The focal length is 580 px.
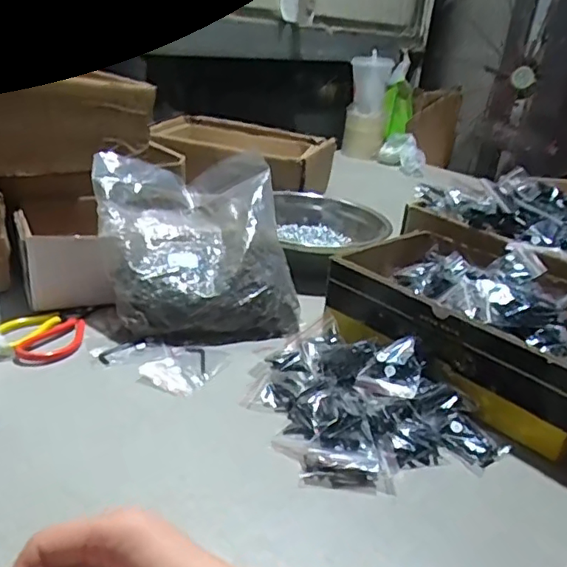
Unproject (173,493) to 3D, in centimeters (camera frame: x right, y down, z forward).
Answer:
(-8.7, 16.5, 45.6)

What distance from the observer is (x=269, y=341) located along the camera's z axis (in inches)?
27.06

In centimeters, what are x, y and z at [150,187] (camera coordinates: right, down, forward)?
(-16.8, -12.2, 73.9)

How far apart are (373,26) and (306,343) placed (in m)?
1.287

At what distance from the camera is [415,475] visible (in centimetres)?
50.6

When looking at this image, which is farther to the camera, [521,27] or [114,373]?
[521,27]

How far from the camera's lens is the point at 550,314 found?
0.594 metres

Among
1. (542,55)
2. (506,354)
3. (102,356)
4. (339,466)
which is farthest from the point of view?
(542,55)

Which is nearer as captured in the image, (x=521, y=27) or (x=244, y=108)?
(x=244, y=108)

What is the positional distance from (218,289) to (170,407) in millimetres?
163

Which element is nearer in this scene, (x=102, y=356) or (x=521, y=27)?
(x=102, y=356)

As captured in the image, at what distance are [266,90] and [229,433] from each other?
1653mm

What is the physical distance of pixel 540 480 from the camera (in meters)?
0.511

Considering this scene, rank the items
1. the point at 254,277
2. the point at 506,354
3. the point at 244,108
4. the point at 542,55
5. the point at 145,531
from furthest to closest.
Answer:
1. the point at 542,55
2. the point at 244,108
3. the point at 254,277
4. the point at 506,354
5. the point at 145,531

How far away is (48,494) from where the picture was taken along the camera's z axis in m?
0.443

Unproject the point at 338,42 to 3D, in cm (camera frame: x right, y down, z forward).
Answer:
(14.4, -63.0, 152.0)

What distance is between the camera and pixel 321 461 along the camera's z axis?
19.42 inches

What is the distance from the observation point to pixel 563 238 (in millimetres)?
710

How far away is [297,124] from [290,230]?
110.1cm

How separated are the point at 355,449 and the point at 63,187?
555mm

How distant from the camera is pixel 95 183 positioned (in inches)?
27.38

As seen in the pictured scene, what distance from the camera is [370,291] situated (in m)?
0.649

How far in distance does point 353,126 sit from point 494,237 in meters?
0.948
